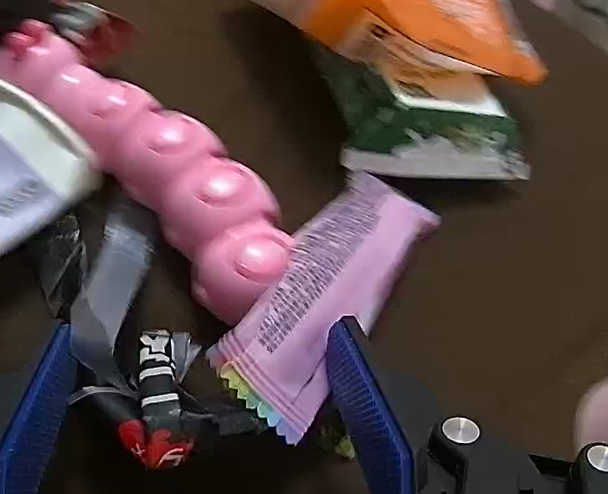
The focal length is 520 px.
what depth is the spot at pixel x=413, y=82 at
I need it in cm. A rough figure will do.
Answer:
~19 centimetres.
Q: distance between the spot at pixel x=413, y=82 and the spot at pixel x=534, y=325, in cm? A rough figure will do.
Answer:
~10 centimetres.
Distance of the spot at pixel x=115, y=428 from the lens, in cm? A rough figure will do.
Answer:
~11 centimetres.
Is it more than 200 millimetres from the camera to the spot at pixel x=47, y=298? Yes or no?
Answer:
No.
